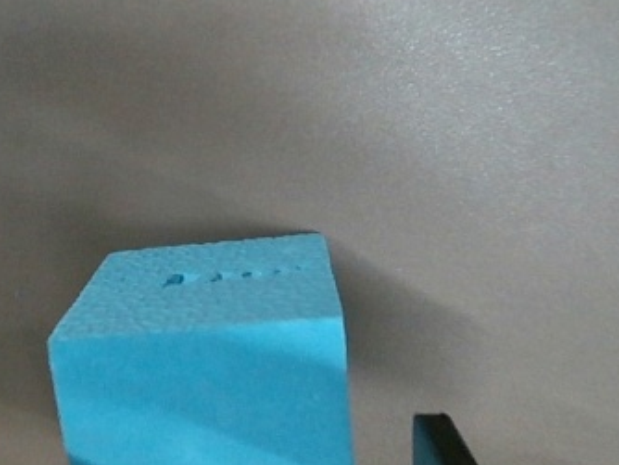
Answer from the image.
From where the picture was taken, the spot at (x=171, y=186) is about 189 mm away.
From where the picture was taken, the spot at (x=332, y=89) is about 185 mm away.
From where the picture was taken, the spot at (x=88, y=369) is about 140 mm away.
From where the picture was taken, the spot at (x=560, y=108) is about 190 mm away.
From where the picture was taken, the spot at (x=201, y=369) is about 141 mm away.
